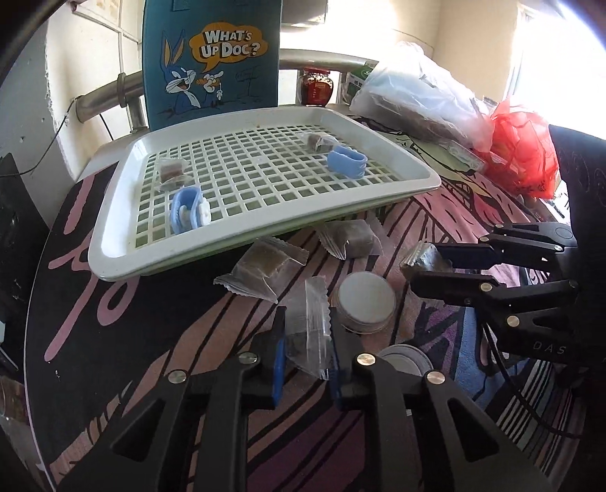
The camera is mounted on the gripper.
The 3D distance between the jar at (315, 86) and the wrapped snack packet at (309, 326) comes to 0.542 meters.
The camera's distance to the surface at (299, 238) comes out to 0.177 meters.
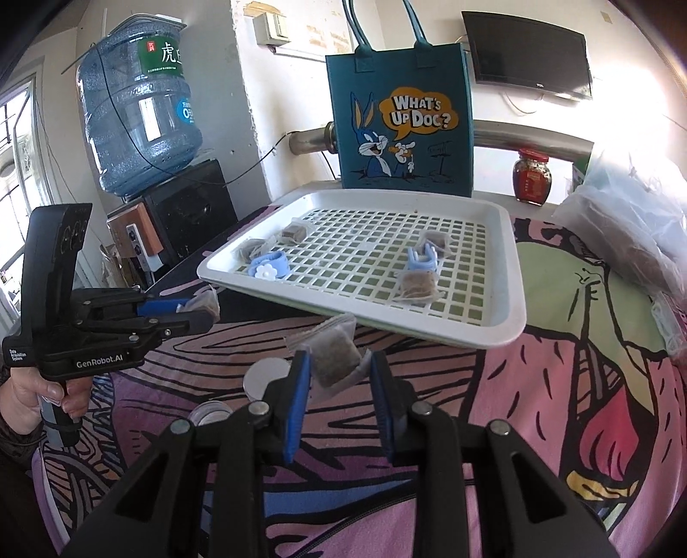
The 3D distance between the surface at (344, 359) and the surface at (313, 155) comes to 0.693 meters.
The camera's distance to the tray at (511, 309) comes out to 0.150 meters.
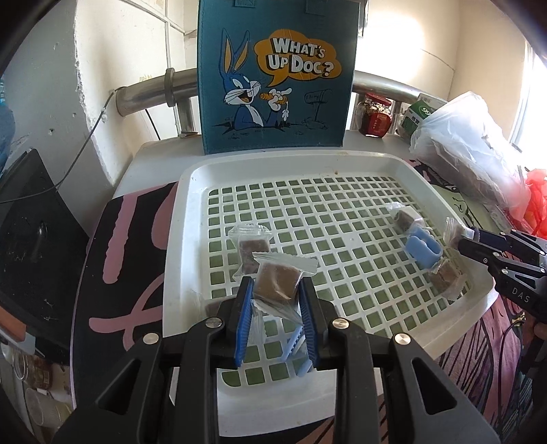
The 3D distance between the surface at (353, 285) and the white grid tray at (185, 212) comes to 0.154 meters.
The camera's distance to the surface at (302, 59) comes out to 0.253 meters.
